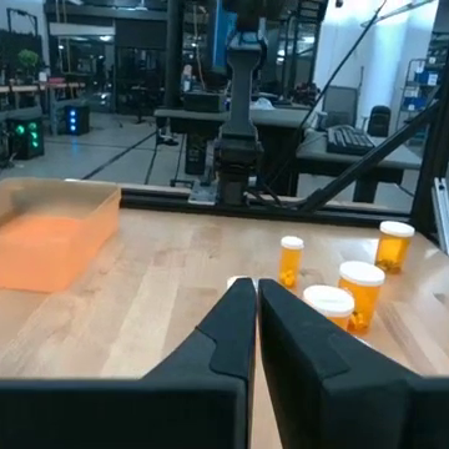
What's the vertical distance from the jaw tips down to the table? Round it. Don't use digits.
nineteen centimetres
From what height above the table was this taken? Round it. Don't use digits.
twenty-five centimetres
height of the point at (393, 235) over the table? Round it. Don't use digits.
five centimetres
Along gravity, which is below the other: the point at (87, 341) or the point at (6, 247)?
the point at (87, 341)
